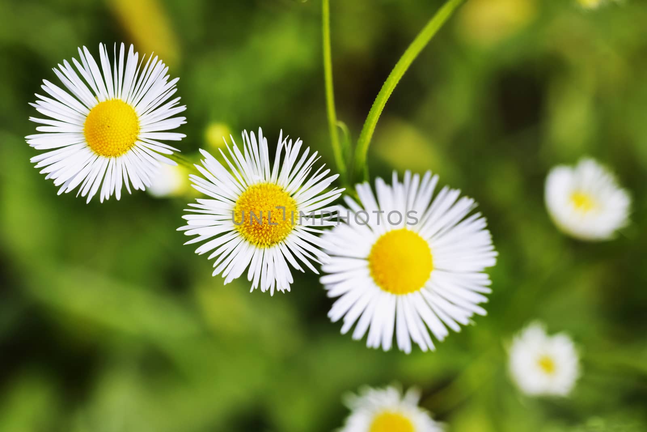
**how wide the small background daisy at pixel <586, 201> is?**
It measures about 1.5 cm.

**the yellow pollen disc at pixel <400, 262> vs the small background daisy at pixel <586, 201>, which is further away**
The small background daisy, I'd say.

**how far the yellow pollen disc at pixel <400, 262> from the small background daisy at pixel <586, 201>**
Roughly 5.6 cm in a straight line.

